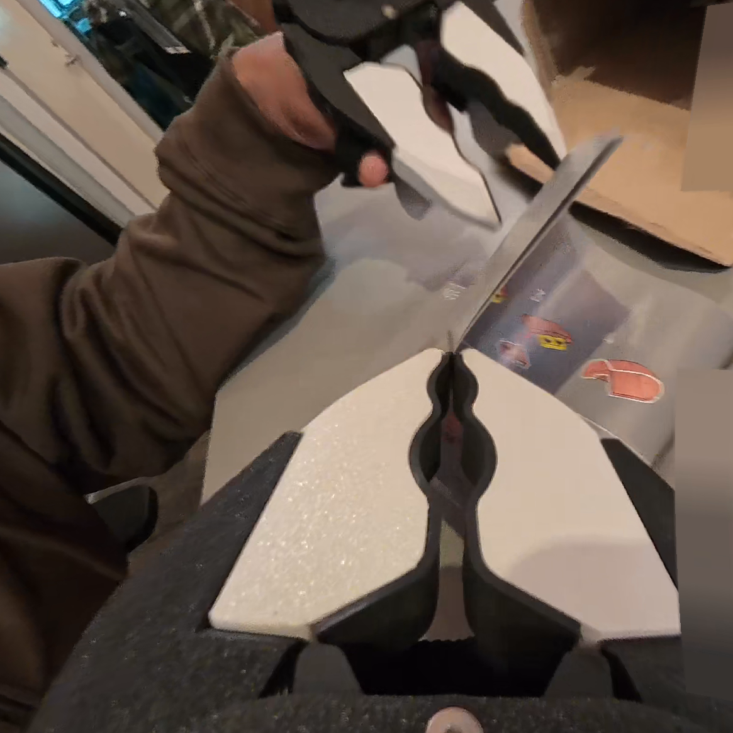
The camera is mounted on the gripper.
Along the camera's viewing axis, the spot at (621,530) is 3 inches out.
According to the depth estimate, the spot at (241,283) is 14 inches from the camera.
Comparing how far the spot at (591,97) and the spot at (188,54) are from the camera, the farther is the spot at (188,54).
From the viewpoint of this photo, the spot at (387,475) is 3 inches away.
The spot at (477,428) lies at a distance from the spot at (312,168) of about 11 inches.
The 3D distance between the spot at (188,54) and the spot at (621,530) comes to 78 inches.
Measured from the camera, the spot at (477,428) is 4 inches away.
